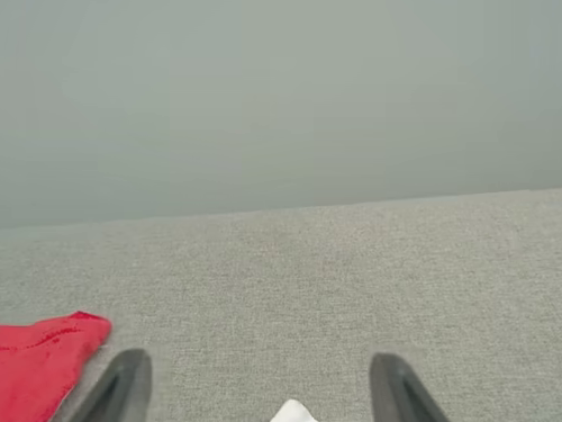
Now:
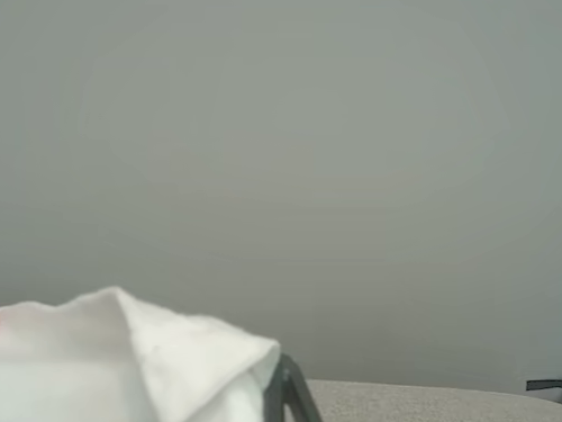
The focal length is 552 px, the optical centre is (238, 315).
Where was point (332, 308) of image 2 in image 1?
[429, 165]
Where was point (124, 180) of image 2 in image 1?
[216, 51]
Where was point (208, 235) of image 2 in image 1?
[300, 99]
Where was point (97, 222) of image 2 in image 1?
[192, 104]
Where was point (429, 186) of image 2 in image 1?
[518, 2]
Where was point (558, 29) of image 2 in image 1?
out of view
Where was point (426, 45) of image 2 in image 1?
out of view
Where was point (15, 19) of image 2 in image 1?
out of view
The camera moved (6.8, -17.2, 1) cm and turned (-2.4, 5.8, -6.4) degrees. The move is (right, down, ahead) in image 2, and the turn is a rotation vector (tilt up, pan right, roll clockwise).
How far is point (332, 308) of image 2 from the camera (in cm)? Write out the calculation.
Same point in image 1: (429, 165)
Lens distortion: small
With the camera's turn undone = (429, 165) rotated by (2.4, -5.8, 6.4) degrees = (387, 164)
Parallax in y = 164 - 308 = -144 px
Pixels from centre = 164 - 315 = -151 px
Depth = (focal length * move down - pixels from centre * move ahead) / parallax = (552 * (-17.2) - (-151) * 1) / (-144) = (-9494.4 - (-151)) / (-144) = -9343.4 / (-144) = 64.9 cm
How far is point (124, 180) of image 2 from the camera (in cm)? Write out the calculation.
Same point in image 1: (216, 51)
Lens distortion: small
With the camera's turn undone = (216, 51) rotated by (2.4, -5.8, 6.4) degrees = (191, 16)
Parallax in y = 16 - 180 = -164 px
Pixels from centre = 16 - 315 = -299 px
Depth = (focal length * move down - pixels from centre * move ahead) / parallax = (552 * (-17.2) - (-299) * 1) / (-164) = (-9494.4 - (-299)) / (-164) = -9195.4 / (-164) = 56.1 cm
